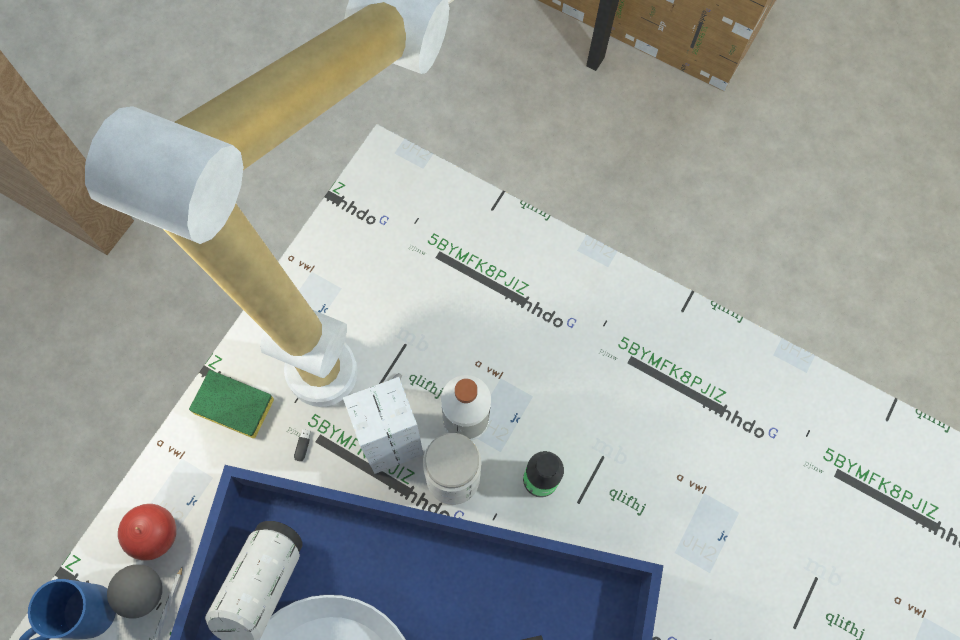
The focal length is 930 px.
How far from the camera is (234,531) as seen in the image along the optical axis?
4.243 feet

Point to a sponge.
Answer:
(231, 404)

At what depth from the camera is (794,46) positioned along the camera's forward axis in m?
2.681

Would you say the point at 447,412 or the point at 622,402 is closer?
the point at 447,412

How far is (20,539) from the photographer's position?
2.193 meters

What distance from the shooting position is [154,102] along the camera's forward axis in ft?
8.487

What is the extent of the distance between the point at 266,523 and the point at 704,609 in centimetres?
60.7

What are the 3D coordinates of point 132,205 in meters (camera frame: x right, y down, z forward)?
(-0.256, -0.084, 0.682)

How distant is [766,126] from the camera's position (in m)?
2.592

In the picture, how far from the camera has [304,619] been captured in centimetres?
124.6

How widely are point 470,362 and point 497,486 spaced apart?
18.8 centimetres

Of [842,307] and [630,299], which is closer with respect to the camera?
[630,299]

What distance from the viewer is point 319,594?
4.158 ft

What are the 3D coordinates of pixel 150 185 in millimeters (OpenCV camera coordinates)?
(-237, -97, 668)

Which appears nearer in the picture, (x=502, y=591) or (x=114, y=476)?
(x=502, y=591)

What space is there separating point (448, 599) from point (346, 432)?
27.7cm

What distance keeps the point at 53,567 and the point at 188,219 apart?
181.6 centimetres

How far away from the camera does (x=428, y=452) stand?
1.189m
